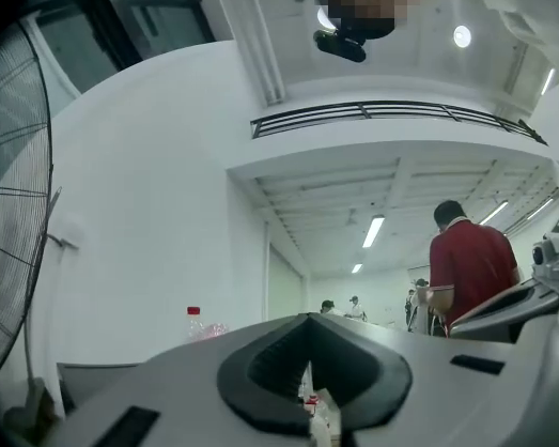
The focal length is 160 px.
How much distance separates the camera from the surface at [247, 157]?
64.1 inches.
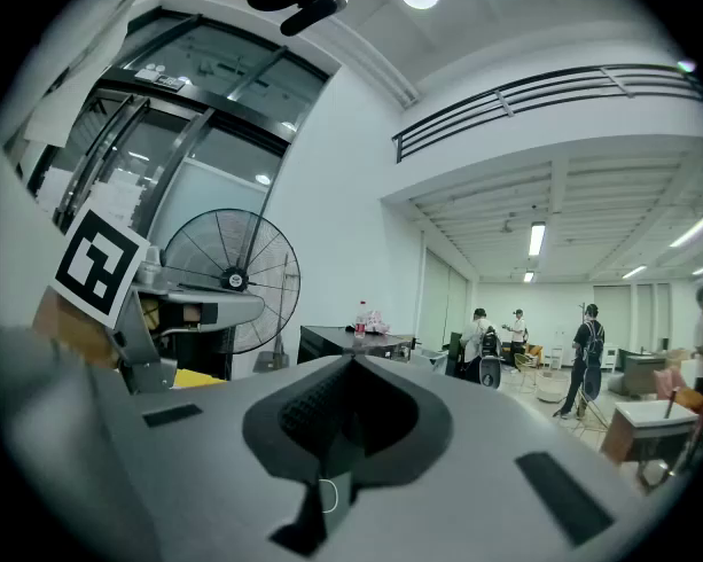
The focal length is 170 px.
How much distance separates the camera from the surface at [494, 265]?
158.9 inches.
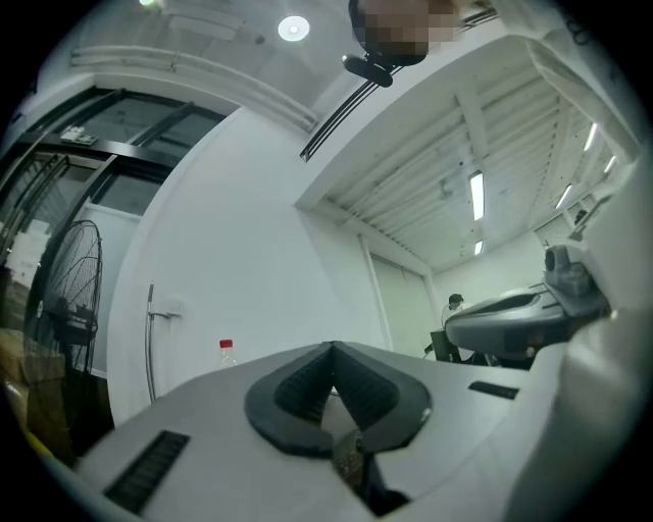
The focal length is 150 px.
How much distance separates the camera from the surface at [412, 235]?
115.4 inches.
